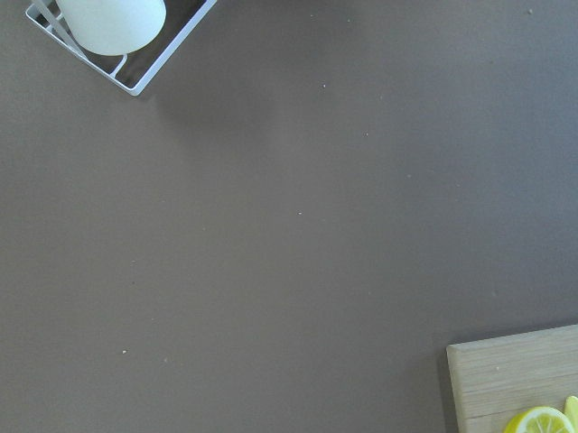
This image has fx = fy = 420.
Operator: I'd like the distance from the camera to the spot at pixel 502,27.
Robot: In camera coordinates, the spot at pixel 502,27 has a depth of 45.9 centimetres.
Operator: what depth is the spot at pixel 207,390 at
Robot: The distance from the camera to the spot at pixel 207,390 is 38.2 centimetres.
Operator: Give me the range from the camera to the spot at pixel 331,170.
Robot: The spot at pixel 331,170 appears at a camera distance of 41.9 centimetres.
